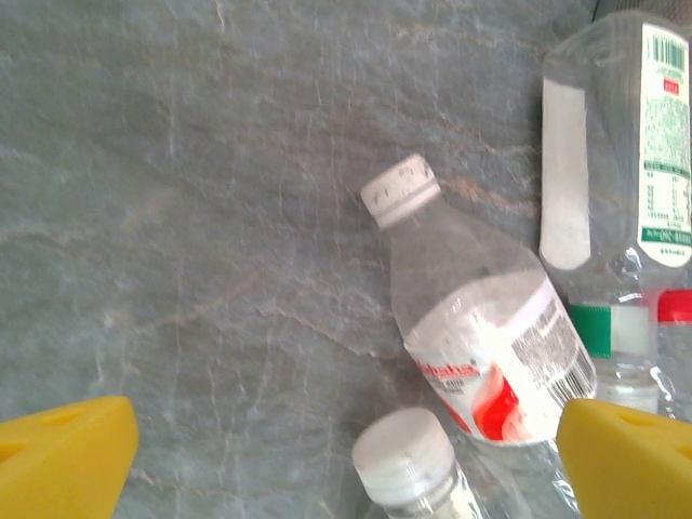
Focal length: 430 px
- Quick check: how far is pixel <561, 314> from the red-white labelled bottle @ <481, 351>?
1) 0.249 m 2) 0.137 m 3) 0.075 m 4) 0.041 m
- 4
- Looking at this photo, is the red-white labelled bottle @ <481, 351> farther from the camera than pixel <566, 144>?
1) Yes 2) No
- 2
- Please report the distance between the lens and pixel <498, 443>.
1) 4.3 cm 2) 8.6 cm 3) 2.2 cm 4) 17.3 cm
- 4
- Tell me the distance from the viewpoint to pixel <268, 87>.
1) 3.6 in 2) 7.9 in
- 2
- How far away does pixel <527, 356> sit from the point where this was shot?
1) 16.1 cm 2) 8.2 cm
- 1
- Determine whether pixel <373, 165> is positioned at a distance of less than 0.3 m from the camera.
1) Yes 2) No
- 1
